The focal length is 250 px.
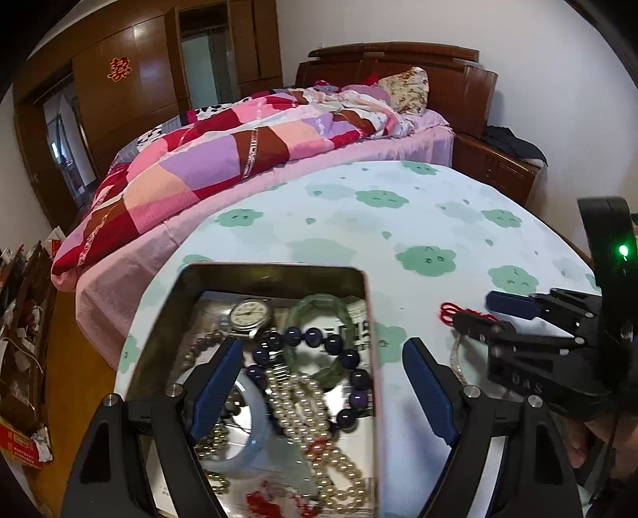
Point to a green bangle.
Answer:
(319, 305)

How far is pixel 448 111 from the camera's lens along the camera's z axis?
3.664ft

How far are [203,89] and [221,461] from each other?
412.1 centimetres

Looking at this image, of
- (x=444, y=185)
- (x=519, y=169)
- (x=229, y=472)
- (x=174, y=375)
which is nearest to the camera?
(x=229, y=472)

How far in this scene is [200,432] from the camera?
6.2cm

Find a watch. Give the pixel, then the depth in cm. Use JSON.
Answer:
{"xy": [249, 313], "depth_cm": 18.3}

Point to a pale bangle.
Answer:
(255, 434)

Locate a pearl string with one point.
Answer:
(303, 418)

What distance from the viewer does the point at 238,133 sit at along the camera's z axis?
72.5 centimetres

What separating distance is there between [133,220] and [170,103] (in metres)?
2.626

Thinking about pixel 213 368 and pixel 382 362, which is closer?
pixel 213 368

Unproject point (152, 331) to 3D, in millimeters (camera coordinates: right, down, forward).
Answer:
(-115, 39, 135)

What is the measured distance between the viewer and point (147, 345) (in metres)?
0.128

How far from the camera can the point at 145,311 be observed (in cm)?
20.0

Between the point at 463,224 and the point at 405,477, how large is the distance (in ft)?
0.928

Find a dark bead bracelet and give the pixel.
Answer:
(343,359)

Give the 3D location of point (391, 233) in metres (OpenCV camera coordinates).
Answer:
(0.079, -0.046, 0.265)

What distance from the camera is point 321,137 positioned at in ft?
2.772

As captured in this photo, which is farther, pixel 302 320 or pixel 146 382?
pixel 302 320

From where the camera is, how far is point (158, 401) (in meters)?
0.062

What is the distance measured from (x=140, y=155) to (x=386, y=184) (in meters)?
0.973

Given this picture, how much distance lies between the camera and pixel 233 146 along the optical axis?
68.1cm
